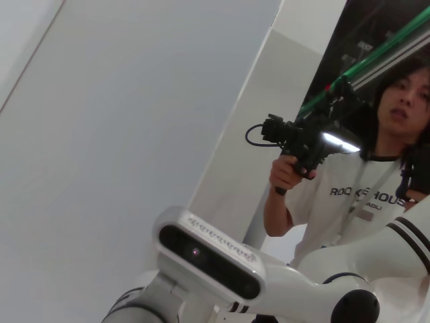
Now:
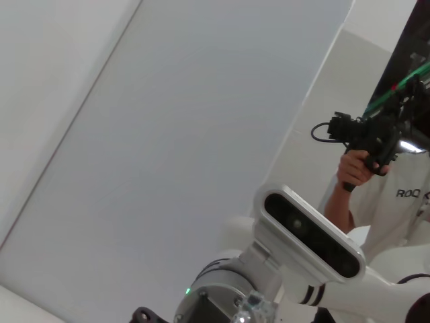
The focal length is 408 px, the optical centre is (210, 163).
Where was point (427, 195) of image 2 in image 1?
[358, 192]
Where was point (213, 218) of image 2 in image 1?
[150, 227]
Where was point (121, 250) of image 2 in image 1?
[50, 268]
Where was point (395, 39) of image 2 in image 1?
[326, 41]
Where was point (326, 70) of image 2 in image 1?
[263, 72]
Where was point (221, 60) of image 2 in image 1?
[152, 64]
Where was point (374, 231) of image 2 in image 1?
[310, 229]
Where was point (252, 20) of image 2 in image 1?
[183, 22]
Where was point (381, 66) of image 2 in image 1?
[314, 68]
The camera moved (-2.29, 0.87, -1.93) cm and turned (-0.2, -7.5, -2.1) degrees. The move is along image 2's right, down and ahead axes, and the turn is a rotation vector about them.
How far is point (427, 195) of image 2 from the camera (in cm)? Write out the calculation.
In image 1: (358, 192)
Lens distortion: small
Without the rotation = (358, 192) rotated by (0.2, 7.5, 2.1) degrees = (421, 199)
Parallax in x = 421 - 427 = -6 px, too small to triangulate
Estimated depth ≈ 100.3 cm
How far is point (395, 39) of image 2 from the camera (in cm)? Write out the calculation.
In image 1: (326, 41)
Lens distortion: small
Without the rotation = (326, 41) rotated by (0.2, 7.5, 2.1) degrees = (391, 39)
Parallax in x = 391 - 395 = -4 px, too small to triangulate
Estimated depth ≈ 193.0 cm
